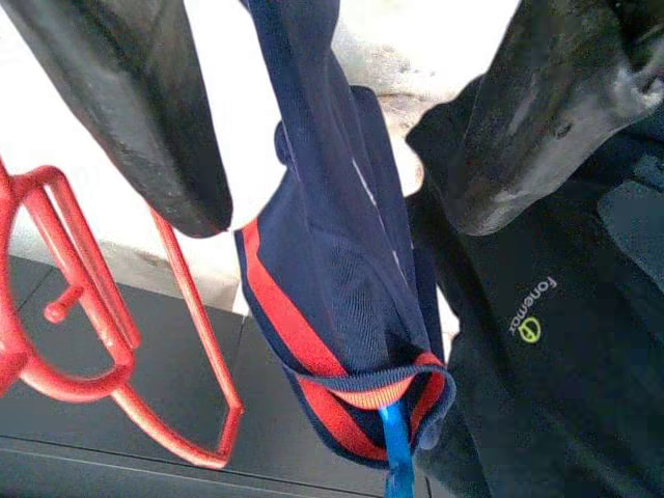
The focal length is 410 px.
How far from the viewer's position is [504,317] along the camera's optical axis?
431 millimetres

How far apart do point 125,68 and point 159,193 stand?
2.3 cm

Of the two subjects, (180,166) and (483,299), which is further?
(483,299)

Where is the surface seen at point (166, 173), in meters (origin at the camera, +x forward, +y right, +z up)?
(0.070, -0.028, 0.014)

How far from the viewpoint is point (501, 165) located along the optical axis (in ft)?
0.24

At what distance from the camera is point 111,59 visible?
5.6 centimetres

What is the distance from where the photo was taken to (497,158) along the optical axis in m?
0.07

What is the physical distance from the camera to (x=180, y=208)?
0.258 ft

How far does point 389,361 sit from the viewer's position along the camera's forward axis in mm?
119

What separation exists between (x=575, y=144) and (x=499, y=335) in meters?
0.41

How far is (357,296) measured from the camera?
118 mm

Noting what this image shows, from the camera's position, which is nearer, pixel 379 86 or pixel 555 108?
pixel 555 108

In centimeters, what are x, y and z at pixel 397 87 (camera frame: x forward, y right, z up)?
(80.0, 12.9, 32.8)

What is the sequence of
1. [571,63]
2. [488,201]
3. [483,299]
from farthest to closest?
[483,299]
[488,201]
[571,63]

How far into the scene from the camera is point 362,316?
0.387 feet

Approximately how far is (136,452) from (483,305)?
0.50 metres

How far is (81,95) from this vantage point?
2.29 inches

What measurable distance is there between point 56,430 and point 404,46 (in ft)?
2.71

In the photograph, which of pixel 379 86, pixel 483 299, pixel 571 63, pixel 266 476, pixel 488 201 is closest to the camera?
pixel 571 63

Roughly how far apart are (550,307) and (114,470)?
57.0 cm

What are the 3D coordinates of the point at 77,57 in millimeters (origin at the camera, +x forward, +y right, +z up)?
(55, -34, 27)

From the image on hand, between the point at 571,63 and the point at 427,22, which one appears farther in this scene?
the point at 427,22
